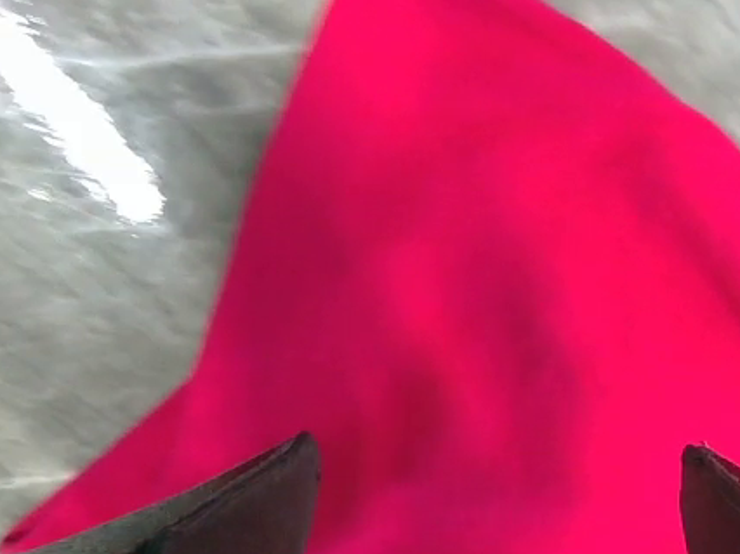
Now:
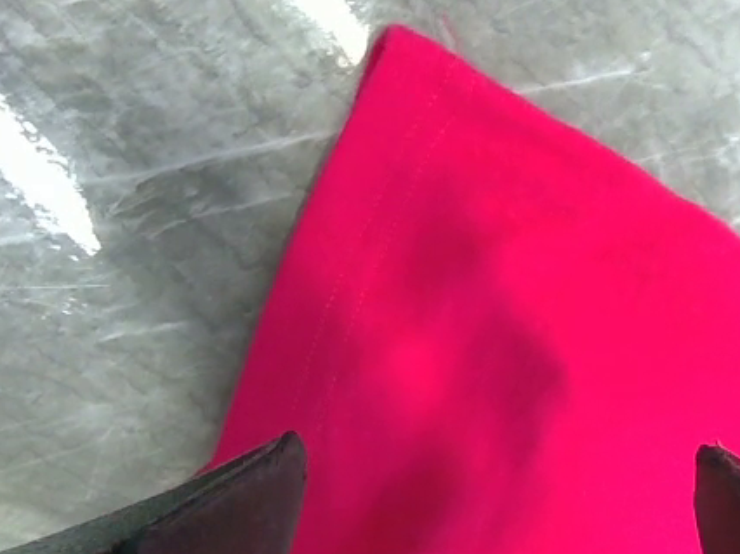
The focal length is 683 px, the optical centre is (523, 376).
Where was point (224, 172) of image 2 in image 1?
[214, 71]
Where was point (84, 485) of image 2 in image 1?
[43, 382]
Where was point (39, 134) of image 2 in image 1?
[26, 5]
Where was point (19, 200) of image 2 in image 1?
out of view
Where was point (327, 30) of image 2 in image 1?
out of view
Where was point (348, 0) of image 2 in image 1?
out of view
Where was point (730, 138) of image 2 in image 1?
out of view
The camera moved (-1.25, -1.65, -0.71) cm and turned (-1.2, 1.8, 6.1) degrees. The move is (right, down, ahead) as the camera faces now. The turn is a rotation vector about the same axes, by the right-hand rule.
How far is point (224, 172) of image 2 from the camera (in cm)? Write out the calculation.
Match in image 1: (214, 71)
Lens distortion: small
Corrected for the turn = (214, 71) rotated by (1.2, -1.8, -6.1) degrees = (152, 85)
Disparity in y = 85 - 172 = -87 px
Pixels from centre = 85 - 376 = -291 px
Depth = (focal length × move down - pixels from centre × move ahead) / disparity = (683 × (-1.65) - (-291) × (-0.71)) / (-87) = (-1126.95 - 206.61) / (-87) = -1333.56 / (-87) = 15.3 cm
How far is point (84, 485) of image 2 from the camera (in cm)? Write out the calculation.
Match in image 1: (43, 382)
Lens distortion: too large to triangulate
Estimated depth ≈ 17.1 cm
